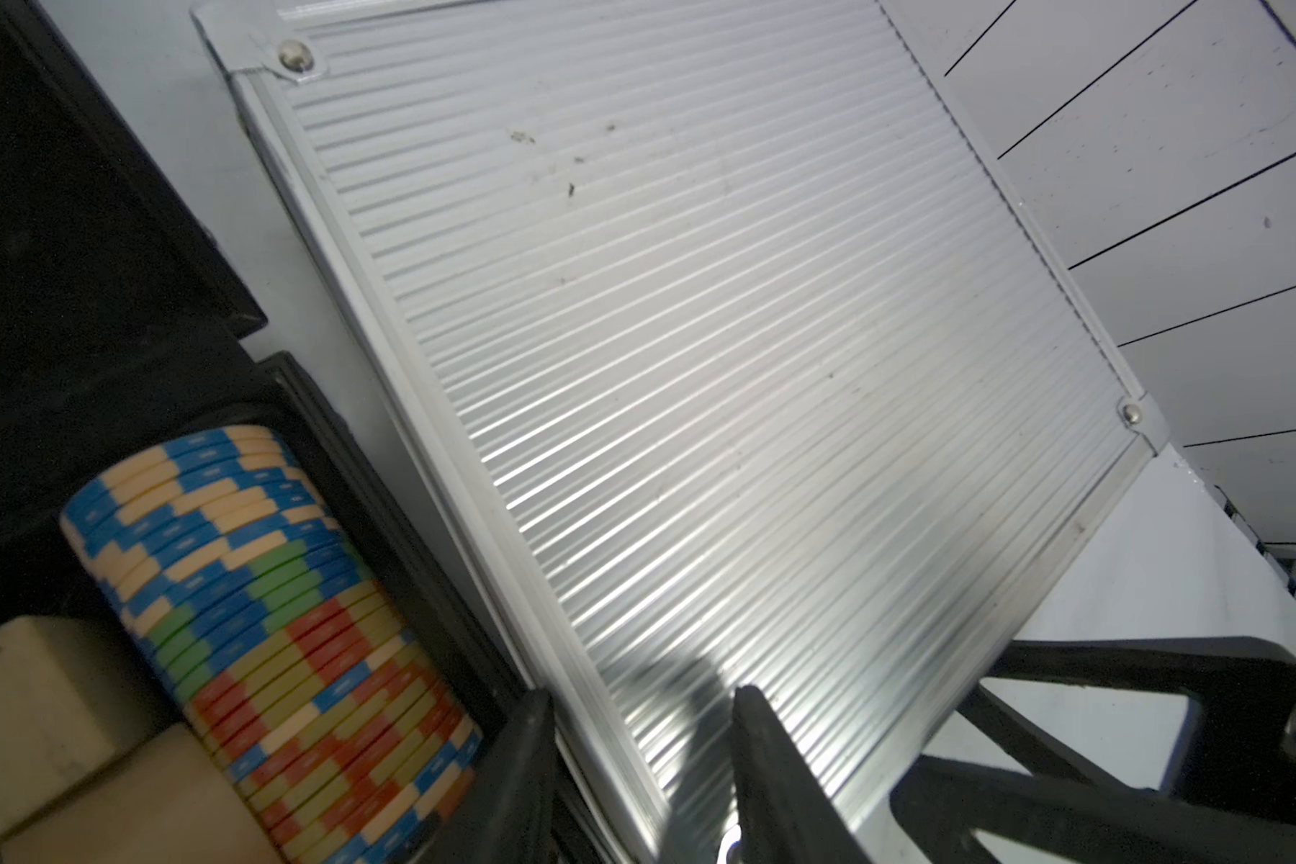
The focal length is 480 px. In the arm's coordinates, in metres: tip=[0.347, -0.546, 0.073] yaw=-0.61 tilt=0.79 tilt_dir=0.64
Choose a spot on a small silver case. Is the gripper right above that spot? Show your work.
Small silver case: at (698, 359)
Going straight down, the gripper lands at: (622, 705)
Gap right in the image ≈ 0.012 m
Gap up in the image ≈ 0.065 m
Image right, in the arm's axes = (cos(yaw), sin(yaw)) = (cos(-0.61), sin(-0.61)) = (0.820, -0.573)
Image up, in the arm's axes = (-sin(yaw), cos(yaw)) = (0.573, 0.820)
Move = gap right · image right + gap up · image up = 0.012 · (0.820, -0.573) + 0.065 · (0.573, 0.820) = (0.047, 0.046) m
New position = tip + move = (0.347, -0.546) + (0.047, 0.046) = (0.394, -0.500) m
Length of the move = √(0.047² + 0.046²) = 0.066 m
Lined up (within 0.02 m)? 0.066 ≥ 0.02, so no
